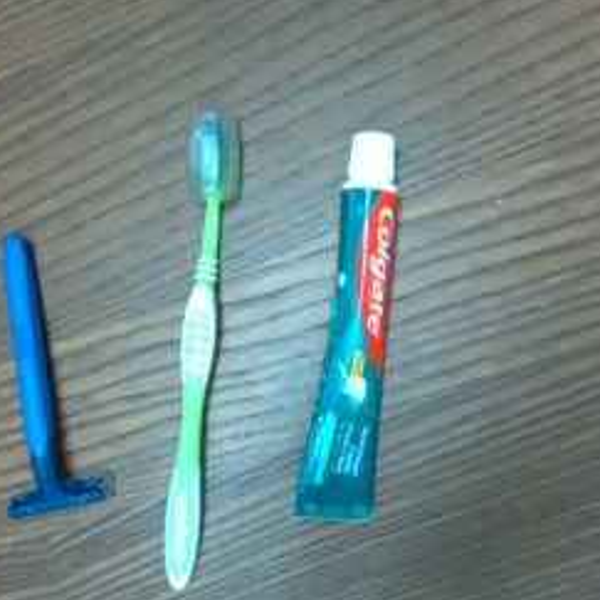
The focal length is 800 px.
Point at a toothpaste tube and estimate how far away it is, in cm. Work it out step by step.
Position in the image: (334, 497)
Endpoints: (333, 520), (365, 134)
Apparent size = √((365 − 333)² + (520 − 134)²) = 387 px
True size ≈ 14.5 cm
Depth = focal length × true size ÷ apparent size = 800 × 14.5 ÷ 387 = 30.0 cm
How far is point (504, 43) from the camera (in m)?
0.32
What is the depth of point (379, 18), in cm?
32.6
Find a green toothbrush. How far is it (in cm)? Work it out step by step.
Position in the image: (213, 144)
Endpoints: (187, 582), (217, 116)
Apparent size = √((217 − 187)² + (582 − 116)²) = 467 px
True size ≈ 18.3 cm
Depth = focal length × true size ÷ apparent size = 800 × 18.3 ÷ 467 = 31.3 cm
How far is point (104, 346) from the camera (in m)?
0.33
